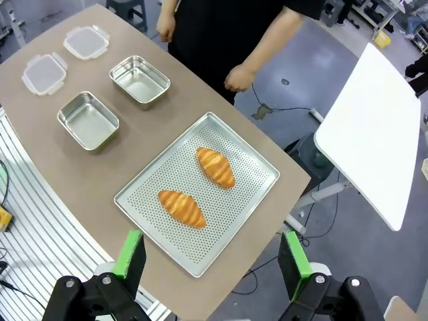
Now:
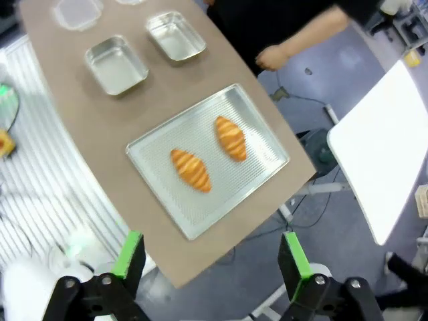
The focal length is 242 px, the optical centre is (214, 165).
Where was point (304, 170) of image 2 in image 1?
[300, 179]
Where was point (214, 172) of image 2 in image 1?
[206, 205]
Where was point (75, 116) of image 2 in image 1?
[60, 178]
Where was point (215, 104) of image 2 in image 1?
[192, 137]
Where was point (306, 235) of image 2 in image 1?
[323, 244]
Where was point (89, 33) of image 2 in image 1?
[58, 95]
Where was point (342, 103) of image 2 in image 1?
[325, 104]
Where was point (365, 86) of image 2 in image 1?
[344, 80]
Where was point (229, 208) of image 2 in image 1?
[230, 237]
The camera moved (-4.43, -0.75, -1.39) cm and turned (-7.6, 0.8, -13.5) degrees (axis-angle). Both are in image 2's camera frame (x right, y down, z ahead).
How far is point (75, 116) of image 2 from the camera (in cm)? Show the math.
Same point in image 1: (60, 178)
Lens distortion: too large to triangulate
Estimated depth ≈ 58.6 cm
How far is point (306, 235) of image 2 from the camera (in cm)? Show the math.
Same point in image 1: (323, 244)
Lens distortion: too large to triangulate
Estimated depth ≈ 178.5 cm
